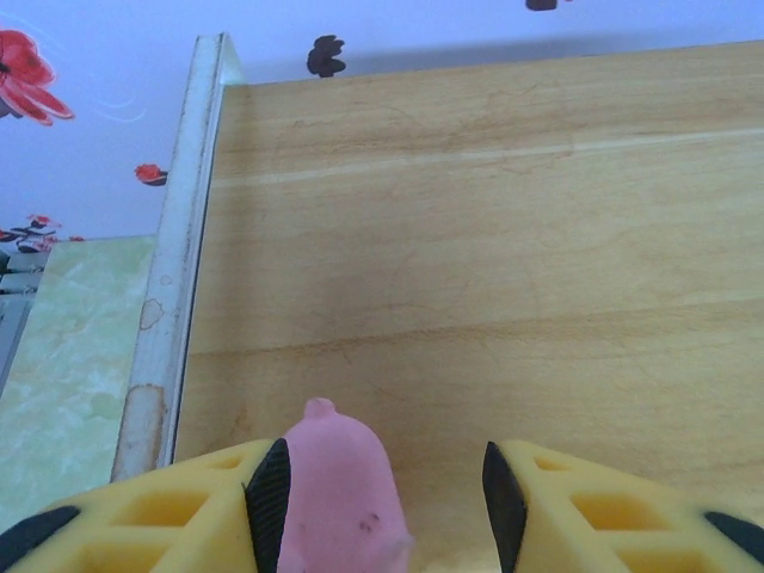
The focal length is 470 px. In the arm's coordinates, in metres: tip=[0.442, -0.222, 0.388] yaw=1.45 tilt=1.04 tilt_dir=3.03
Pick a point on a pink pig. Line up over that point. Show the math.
Pink pig: pixel (346, 522)
Spot straight below the gripper: (389, 460)
Error right in the picture ≈ -0.010 m
Error up in the picture ≈ -0.014 m
Picture right, in the arm's axes = (cos(yaw), sin(yaw)) = (cos(1.45), sin(1.45)) = (0.121, 0.993)
Picture up, in the arm's axes = (-sin(yaw), cos(yaw)) = (-0.993, 0.121)
Move = error right × picture right + error up × picture up = -0.010 × (0.121, 0.993) + (-0.014) × (-0.993, 0.121) = (0.013, -0.012) m
Target = tip + move = (0.442, -0.222) + (0.013, -0.012) = (0.455, -0.234) m
Distance to move = √(0.013² + (-0.012)²) = 0.018 m
Lined up already (within 0.02 m)? 0.018 < 0.02, so yes
